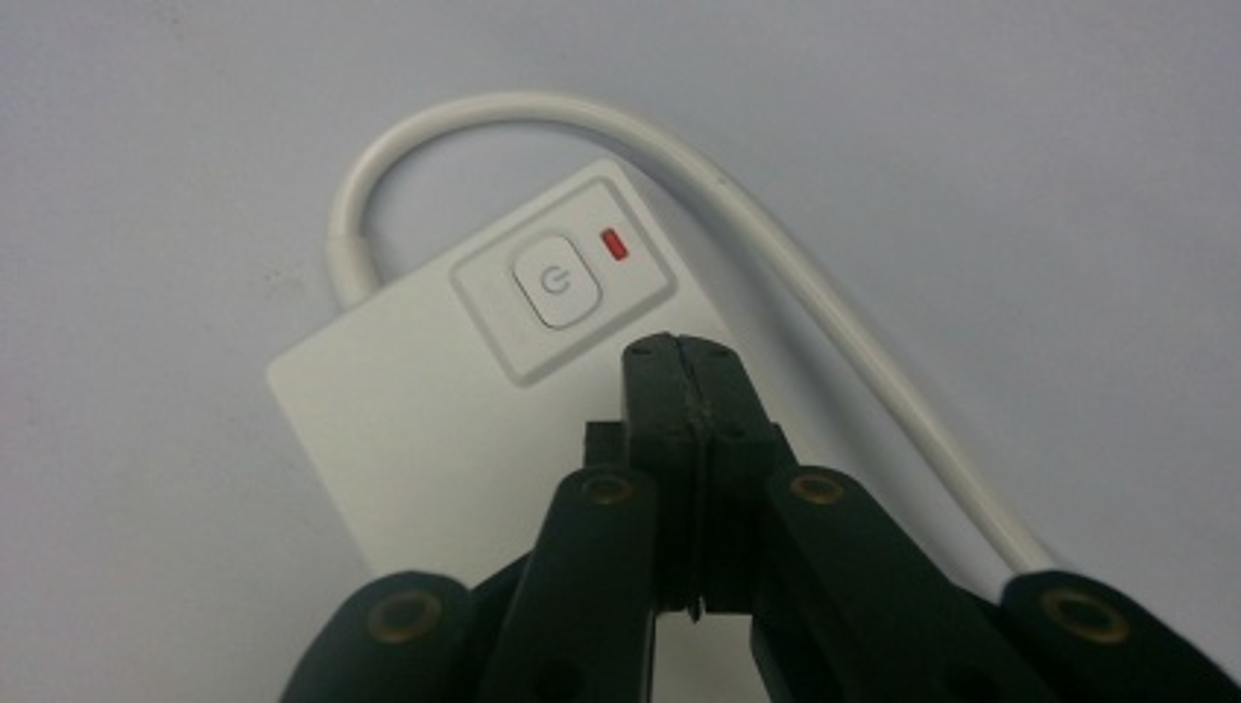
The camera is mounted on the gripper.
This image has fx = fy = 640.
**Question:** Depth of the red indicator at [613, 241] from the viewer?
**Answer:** From where the picture was taken, the red indicator at [613, 241] is about 12.8 centimetres away.

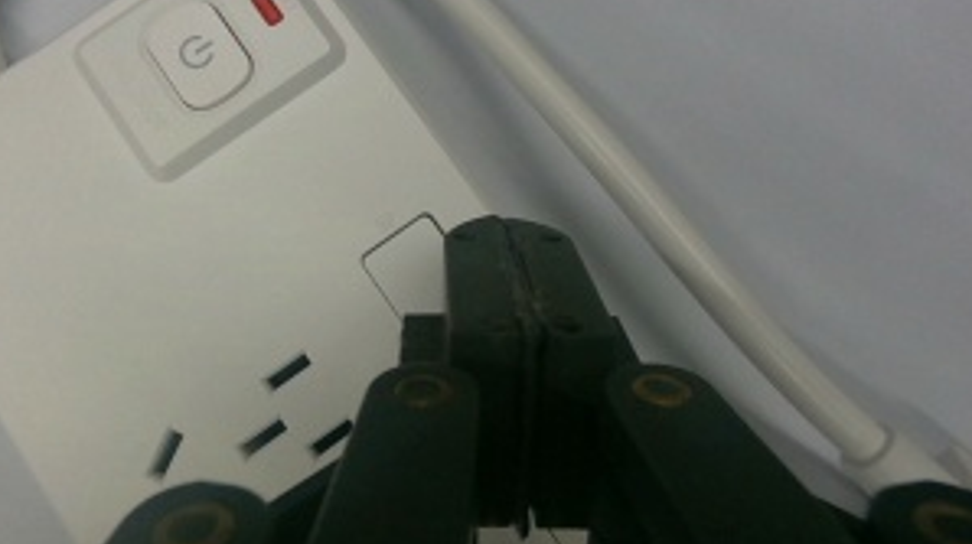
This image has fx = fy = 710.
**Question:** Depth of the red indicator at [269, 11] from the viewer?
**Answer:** From where the picture was taken, the red indicator at [269, 11] is about 11.8 centimetres away.

